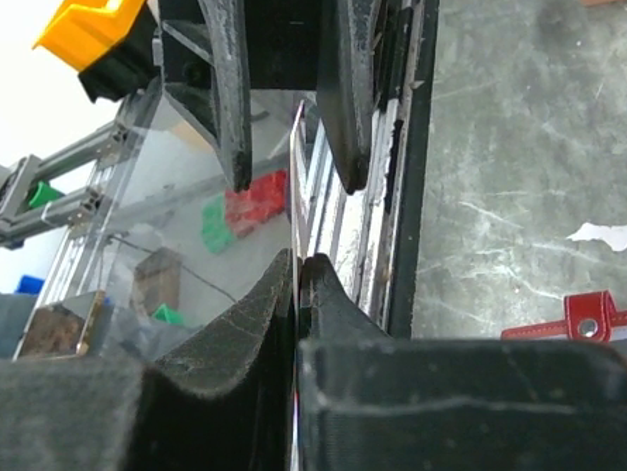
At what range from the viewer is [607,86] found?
0.346 m

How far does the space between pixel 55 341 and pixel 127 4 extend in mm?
473

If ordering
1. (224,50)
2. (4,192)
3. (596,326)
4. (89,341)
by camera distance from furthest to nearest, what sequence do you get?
(4,192) → (89,341) → (596,326) → (224,50)

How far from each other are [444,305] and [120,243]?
50.5 centimetres

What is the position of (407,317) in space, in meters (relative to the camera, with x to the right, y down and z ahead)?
(0.064, 0.055, 0.378)

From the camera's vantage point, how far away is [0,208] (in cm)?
94.7

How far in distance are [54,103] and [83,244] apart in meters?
1.429

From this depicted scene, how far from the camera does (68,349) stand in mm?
648

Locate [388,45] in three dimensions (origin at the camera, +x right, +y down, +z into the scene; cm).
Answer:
(7.2, -18.2, 51.7)

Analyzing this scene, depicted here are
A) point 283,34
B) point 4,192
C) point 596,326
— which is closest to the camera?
point 283,34

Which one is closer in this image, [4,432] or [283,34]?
[4,432]

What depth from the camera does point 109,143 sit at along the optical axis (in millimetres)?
842

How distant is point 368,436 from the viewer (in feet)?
0.105

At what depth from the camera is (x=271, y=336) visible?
0.090 metres

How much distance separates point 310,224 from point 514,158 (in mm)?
179

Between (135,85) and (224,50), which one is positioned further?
(135,85)

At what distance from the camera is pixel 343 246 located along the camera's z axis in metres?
0.440

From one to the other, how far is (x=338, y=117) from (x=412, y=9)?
421mm

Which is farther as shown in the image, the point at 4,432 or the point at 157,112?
the point at 157,112

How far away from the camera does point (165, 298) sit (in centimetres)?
62.5

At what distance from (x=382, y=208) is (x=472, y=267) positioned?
3.88 inches

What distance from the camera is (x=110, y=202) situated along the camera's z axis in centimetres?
78.7

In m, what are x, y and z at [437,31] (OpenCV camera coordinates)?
(0.111, -0.182, 0.481)
